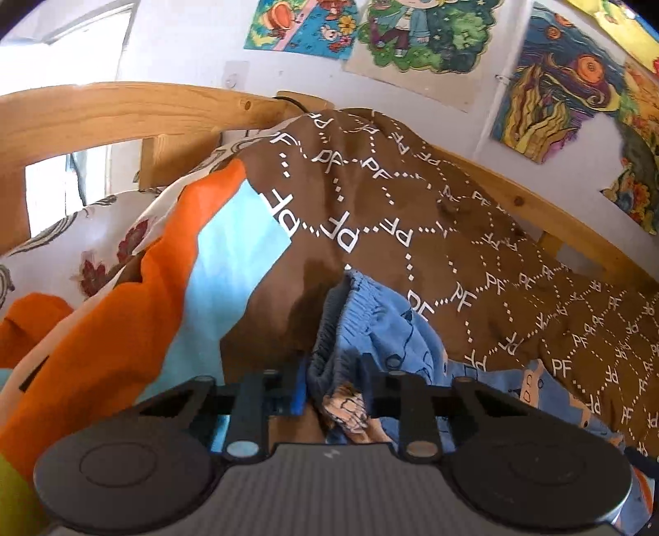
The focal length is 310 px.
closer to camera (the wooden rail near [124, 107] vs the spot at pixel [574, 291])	wooden rail near [124, 107]
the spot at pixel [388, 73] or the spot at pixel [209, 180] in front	spot at pixel [209, 180]
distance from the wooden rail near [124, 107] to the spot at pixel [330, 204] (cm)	20
